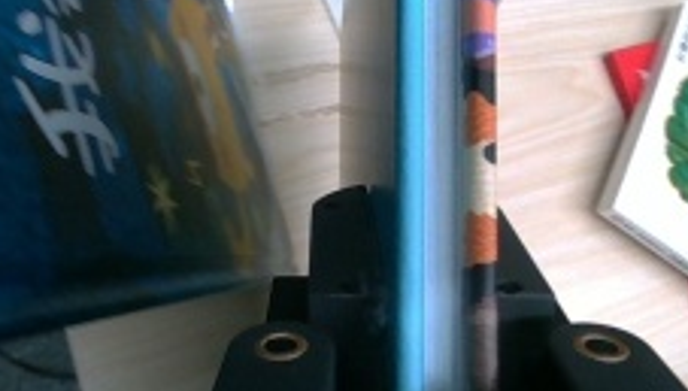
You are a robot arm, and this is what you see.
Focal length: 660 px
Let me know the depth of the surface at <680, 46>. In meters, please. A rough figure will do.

0.44

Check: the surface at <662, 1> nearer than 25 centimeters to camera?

No.

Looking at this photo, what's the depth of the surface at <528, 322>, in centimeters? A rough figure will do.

8

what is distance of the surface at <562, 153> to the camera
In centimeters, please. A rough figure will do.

42

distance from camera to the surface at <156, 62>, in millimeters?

187

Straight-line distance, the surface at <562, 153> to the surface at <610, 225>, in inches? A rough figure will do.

2

